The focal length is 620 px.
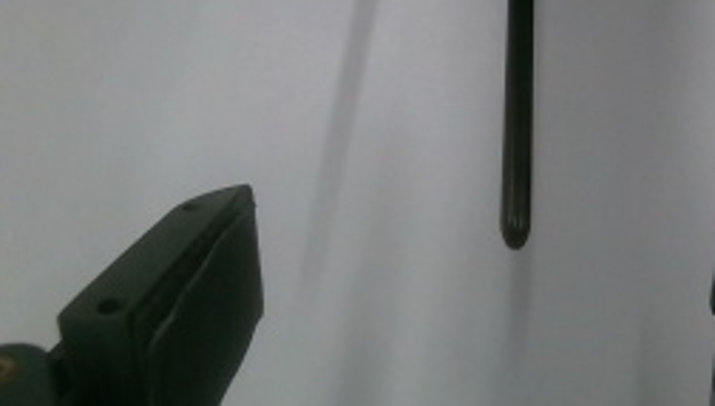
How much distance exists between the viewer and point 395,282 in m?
0.178

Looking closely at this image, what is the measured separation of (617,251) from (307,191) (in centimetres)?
9.5

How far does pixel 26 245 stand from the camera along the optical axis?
0.180 m

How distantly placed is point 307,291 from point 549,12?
11.9cm

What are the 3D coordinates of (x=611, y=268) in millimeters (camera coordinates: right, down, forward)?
(77, 20, 179)

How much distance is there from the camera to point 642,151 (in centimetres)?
18.7

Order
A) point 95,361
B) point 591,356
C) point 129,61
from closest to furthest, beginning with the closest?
point 95,361 < point 591,356 < point 129,61

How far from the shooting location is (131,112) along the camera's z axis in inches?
7.46

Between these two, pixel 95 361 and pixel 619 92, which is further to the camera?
pixel 619 92

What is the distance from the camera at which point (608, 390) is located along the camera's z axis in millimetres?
171

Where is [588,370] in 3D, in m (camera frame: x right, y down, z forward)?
(0.067, 0.048, 0.172)

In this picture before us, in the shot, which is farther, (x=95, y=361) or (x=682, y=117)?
(x=682, y=117)

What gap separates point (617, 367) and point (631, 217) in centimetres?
4.5

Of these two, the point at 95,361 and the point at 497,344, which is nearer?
the point at 95,361

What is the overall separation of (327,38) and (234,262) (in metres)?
0.121

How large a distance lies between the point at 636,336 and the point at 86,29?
0.189 metres

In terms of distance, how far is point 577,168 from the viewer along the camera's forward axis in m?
0.186

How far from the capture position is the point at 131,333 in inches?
2.61

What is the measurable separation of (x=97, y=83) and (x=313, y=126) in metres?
0.065

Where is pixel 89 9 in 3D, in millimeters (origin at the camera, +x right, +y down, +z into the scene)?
(-82, -60, 197)

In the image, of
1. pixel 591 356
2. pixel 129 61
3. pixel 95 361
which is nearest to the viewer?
pixel 95 361

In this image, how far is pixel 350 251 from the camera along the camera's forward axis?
0.180 meters

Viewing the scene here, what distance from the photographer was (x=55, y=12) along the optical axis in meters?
0.197
